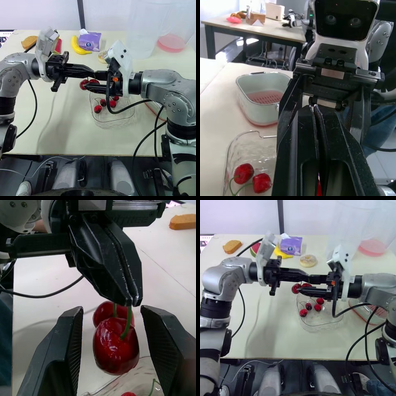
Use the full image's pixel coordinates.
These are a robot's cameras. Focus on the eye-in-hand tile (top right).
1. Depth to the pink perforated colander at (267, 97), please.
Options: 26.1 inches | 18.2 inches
18.2 inches
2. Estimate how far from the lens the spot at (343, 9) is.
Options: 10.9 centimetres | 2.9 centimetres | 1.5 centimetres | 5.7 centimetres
10.9 centimetres
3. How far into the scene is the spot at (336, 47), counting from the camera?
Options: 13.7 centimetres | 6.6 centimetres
13.7 centimetres
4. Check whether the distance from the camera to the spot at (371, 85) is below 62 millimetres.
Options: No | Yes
No
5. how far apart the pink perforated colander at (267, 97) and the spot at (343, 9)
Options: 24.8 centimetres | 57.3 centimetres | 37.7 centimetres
37.7 centimetres
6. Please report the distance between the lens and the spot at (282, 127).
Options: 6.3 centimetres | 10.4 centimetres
10.4 centimetres
